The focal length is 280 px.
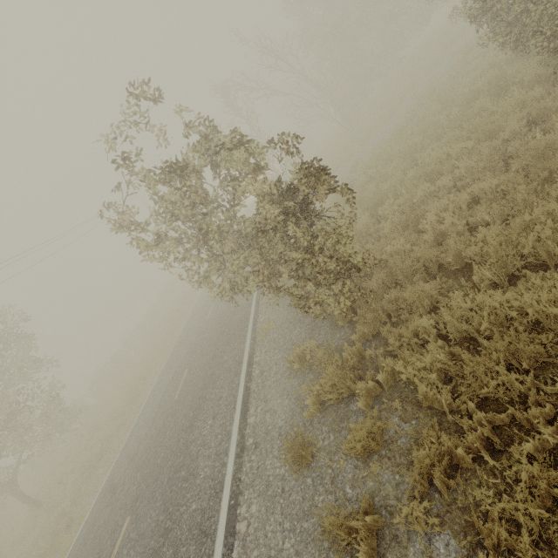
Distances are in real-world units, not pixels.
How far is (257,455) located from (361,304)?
3745mm

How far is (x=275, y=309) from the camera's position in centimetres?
978

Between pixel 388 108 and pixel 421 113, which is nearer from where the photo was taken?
pixel 421 113

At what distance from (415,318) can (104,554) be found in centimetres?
885

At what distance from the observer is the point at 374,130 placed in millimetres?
18062

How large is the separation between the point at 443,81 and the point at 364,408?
1653 cm

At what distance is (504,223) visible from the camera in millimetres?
4910

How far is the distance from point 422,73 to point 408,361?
22.0 meters

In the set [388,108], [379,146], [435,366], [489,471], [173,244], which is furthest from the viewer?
[388,108]

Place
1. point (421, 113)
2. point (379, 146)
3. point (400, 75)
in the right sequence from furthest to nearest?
1. point (400, 75)
2. point (379, 146)
3. point (421, 113)

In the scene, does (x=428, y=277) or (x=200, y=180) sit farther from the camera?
(x=200, y=180)

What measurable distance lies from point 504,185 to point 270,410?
260 inches

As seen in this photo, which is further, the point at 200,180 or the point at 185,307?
the point at 185,307

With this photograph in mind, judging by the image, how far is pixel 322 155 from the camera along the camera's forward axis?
922 inches

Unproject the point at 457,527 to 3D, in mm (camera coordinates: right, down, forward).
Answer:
(1811, 2528, 2834)

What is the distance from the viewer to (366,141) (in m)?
17.8

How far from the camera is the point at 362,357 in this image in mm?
5289

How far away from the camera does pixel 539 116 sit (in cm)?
596

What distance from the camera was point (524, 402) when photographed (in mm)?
3229

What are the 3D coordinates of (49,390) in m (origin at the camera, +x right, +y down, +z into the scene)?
(-11.06, 5.35, 13.44)

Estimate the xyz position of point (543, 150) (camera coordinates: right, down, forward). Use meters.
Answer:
(5.16, -2.51, 5.44)

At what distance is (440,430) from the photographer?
3.62 m
